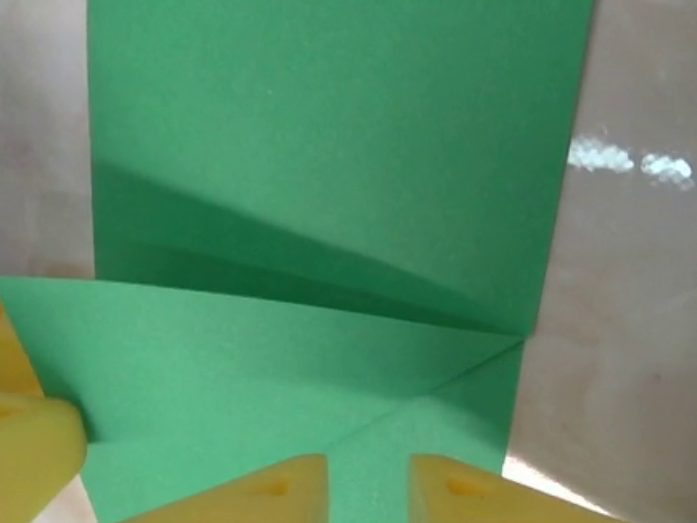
**Does the point at x=210, y=341 fall at a range of less than 8.8 centimeters from the camera?**
no

**Does the paper at pixel x=334, y=60 fall at a range of less than 5.8 centimeters from the camera?**
no

**Does the point at x=92, y=382 fall at a range of less than 7.6 centimeters from the camera?**
no

**Does the point at x=234, y=193 fall at a range of less than 30 centimeters from the camera?**
yes

**Does the point at x=21, y=272 fall at a range of less than 28 centimeters from the camera?**
yes

**Does the point at x=350, y=475 fall at a range of less than 16 centimeters from the camera?**
yes

**For this image, is the point at x=222, y=518 less than 10 centimeters away from the camera?**
yes

**What distance is the point at x=377, y=237 from the camera at in centimeters? Round it. Tell me briefly.**
Seen from the camera, the point at x=377, y=237 lies at a depth of 11 centimeters.

